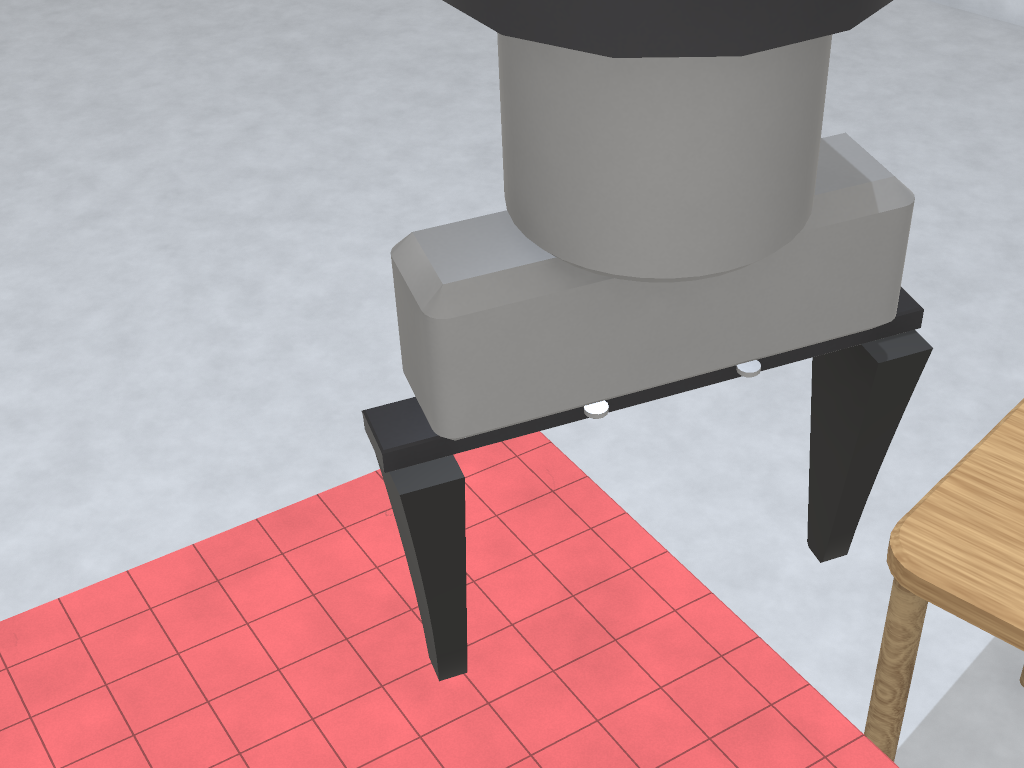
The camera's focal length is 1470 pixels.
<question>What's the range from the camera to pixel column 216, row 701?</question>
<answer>0.62 metres.</answer>
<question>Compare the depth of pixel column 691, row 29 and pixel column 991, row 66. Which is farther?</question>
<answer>I'd go with pixel column 991, row 66.</answer>
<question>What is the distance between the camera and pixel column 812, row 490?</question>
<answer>0.36 metres, roughly.</answer>
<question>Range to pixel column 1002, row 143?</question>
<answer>2.59 metres or so.</answer>
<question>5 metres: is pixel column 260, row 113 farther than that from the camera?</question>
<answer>no</answer>
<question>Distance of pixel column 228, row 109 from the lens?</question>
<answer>About 2.74 metres from the camera.</answer>
